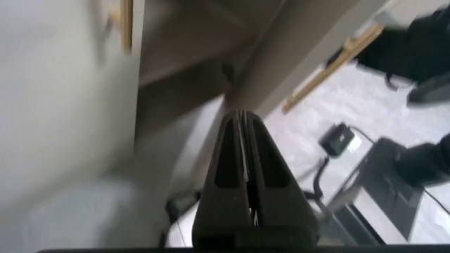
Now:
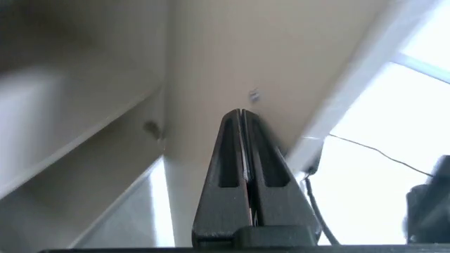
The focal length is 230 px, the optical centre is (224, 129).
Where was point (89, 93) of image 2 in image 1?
[214, 21]
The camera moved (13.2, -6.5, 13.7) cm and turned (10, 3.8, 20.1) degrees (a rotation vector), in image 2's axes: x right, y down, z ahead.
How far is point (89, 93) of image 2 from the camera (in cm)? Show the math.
In image 1: (214, 21)
Lens distortion: small
Without the rotation = (214, 21) rotated by (-10, -3.8, -20.1) degrees = (172, 77)
Disparity in x = 172 - 89 = 83 px
Pixels from centre = 172 - 224 = -52 px
Depth = (focal length * move right - pixels from centre * move ahead) / disparity = (230 * 13.2 - (-52) * 13.7) / 83 = (3036 - (-712.4)) / 83 = 3748.4 / 83 = 45.2 cm
